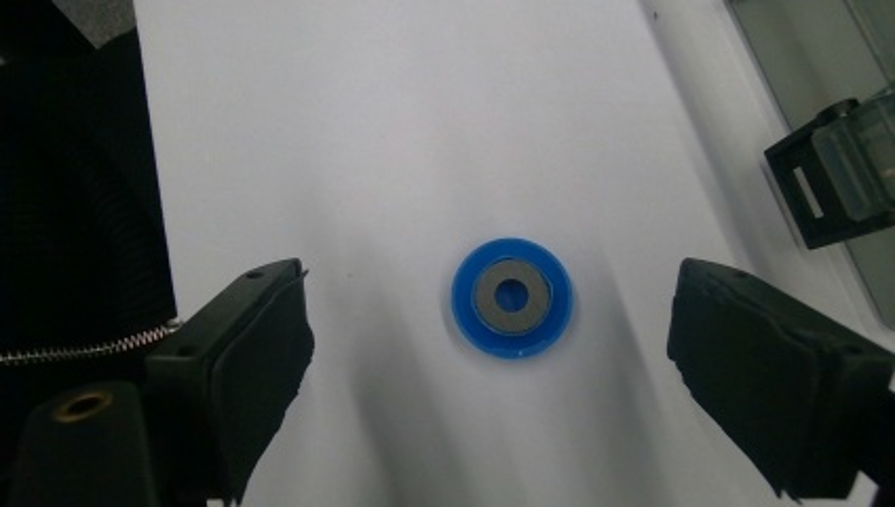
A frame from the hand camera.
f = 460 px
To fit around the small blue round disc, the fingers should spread 3 centimetres.
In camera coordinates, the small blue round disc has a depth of 11 centimetres.
